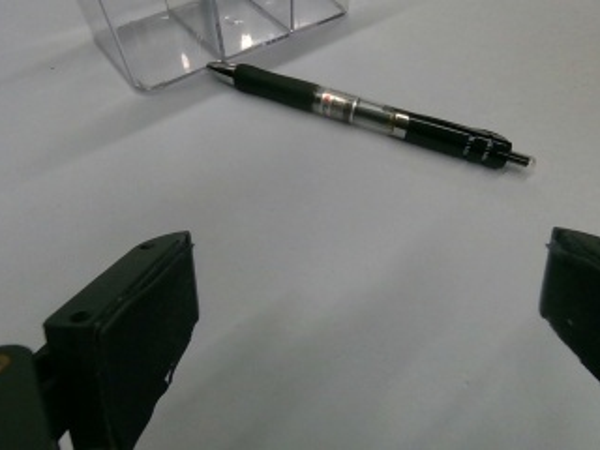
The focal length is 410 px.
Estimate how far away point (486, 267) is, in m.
0.145
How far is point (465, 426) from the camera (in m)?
0.116
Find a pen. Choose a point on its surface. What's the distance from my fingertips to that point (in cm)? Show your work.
Where the fingertips would meet: at (361, 252), depth ≈ 11.4 cm
Pen: at (460, 141), depth ≈ 16.8 cm
Forward = object depth − fingertip depth = 16.8 − 11.4 = 5.4 cm
Right of the fingertips ≈ 4.6 cm
Down from the fingertips ≈ -4.2 cm
Distance = √(forward² + right² + down²) = √(5.4² + 4.6² + (-4.2)²) = 8.2 cm
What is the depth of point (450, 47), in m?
0.221
